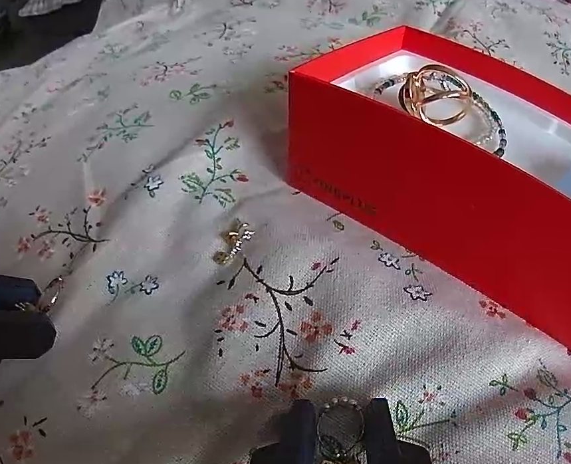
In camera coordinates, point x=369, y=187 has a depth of 16 centimeters.
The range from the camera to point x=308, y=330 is 13 centimeters.
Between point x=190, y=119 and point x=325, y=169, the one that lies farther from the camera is point x=190, y=119.
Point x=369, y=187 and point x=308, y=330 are 6 centimeters apart.
